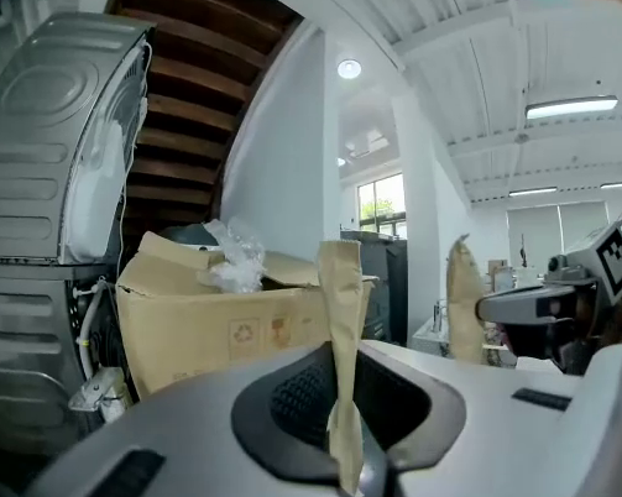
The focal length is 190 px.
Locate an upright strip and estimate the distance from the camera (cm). [336, 336], 7.4 cm
